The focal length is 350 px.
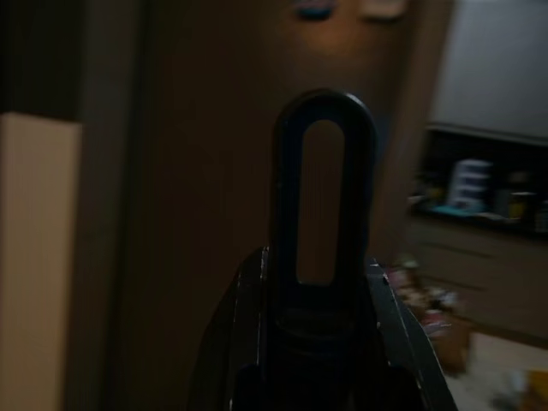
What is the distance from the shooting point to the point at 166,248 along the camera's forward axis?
0.80m

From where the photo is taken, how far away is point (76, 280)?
0.73m

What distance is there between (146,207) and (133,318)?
0.879 feet

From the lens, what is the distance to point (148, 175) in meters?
0.80

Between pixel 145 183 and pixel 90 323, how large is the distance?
13.51 inches

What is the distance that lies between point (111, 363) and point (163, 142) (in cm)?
56.0

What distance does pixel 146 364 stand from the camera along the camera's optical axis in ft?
2.71

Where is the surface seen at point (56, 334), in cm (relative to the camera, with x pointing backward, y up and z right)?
(-74.5, -27.6, -46.8)

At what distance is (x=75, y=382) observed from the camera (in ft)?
2.65

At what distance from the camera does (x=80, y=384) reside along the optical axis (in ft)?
2.69

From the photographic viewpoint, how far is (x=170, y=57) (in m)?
0.78

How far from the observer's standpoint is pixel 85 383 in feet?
2.72

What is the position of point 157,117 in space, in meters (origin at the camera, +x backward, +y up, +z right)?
(-0.792, 0.197, -0.267)

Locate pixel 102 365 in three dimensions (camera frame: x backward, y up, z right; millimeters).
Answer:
(-862, -396, -428)

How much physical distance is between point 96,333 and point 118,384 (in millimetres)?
149

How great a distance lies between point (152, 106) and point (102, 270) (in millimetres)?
389

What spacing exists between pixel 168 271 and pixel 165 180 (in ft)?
0.69

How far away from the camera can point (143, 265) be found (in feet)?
2.68
